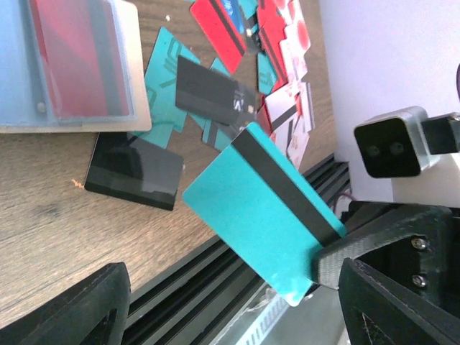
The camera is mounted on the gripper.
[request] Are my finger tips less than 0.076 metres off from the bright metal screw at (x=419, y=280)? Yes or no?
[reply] No
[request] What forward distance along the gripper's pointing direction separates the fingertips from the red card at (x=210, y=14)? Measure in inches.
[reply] 11.4 inches more.
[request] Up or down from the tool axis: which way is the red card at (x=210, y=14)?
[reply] You'd move up.
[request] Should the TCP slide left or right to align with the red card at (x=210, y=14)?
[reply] Left!
